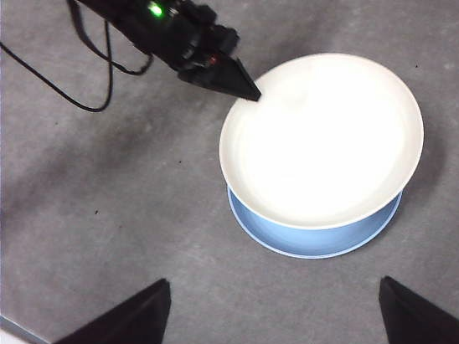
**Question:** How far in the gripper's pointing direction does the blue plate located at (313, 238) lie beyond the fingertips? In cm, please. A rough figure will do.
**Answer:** ~27 cm.

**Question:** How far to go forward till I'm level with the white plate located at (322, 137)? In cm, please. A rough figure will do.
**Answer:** ~31 cm.

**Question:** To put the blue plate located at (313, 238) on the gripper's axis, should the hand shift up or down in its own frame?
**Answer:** Down.

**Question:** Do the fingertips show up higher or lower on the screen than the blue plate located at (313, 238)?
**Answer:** Lower.

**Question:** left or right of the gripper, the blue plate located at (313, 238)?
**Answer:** Right.

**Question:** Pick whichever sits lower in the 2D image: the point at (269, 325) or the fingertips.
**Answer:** The point at (269, 325).

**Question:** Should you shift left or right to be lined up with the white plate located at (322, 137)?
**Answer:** Right.

